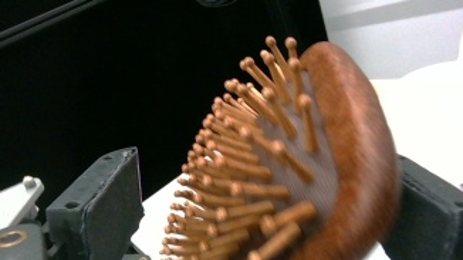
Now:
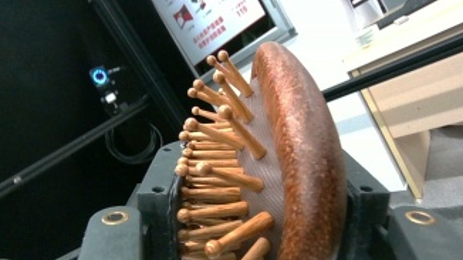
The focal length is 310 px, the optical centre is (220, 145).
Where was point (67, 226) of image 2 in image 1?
[142, 54]
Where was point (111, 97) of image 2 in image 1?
out of view
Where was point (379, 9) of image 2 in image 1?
out of view
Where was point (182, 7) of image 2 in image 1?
out of view
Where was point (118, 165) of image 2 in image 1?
[194, 5]
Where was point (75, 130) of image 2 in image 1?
out of view
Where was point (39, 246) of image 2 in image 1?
[117, 66]
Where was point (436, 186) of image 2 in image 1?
out of view
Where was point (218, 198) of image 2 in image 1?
moved
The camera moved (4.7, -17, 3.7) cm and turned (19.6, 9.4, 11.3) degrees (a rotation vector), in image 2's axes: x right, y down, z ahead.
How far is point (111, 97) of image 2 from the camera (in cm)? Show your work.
In image 1: out of view, so can't triangulate
Estimated depth ≈ 138.2 cm
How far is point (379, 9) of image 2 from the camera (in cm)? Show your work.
In image 1: out of view, so can't triangulate
Estimated depth ≈ 177.2 cm
